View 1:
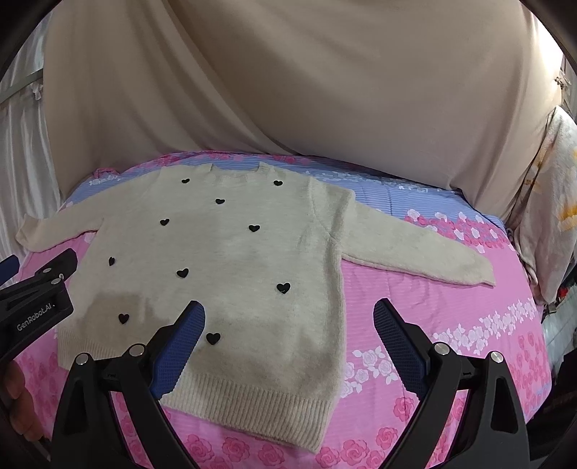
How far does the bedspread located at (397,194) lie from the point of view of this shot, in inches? 19.3
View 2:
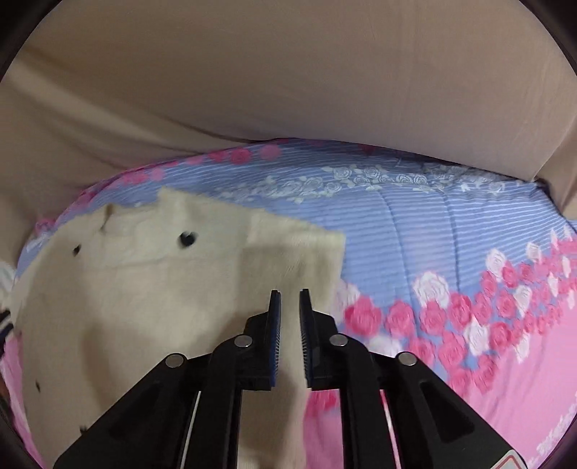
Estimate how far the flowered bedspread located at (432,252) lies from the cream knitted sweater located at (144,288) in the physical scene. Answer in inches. 13.5
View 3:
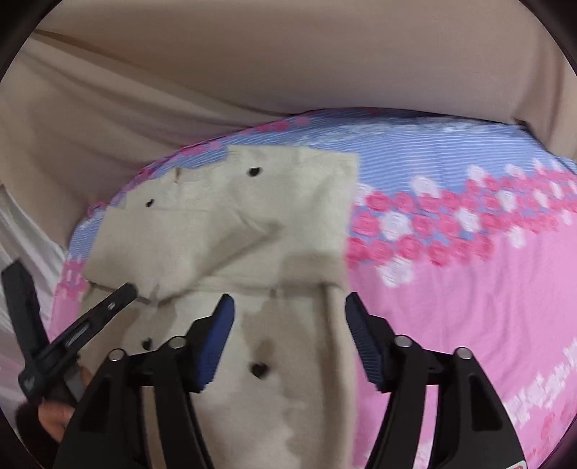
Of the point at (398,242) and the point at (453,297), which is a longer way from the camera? point at (398,242)
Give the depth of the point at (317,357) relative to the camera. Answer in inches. 7.0
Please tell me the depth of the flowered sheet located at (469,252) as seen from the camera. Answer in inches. 7.1
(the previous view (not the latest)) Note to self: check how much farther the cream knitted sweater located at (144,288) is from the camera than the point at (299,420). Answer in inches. 3.2
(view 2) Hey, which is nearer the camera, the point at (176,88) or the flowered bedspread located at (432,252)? point at (176,88)
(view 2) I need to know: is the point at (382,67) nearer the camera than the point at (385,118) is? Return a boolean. True
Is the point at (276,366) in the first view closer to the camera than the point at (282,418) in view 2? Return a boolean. False
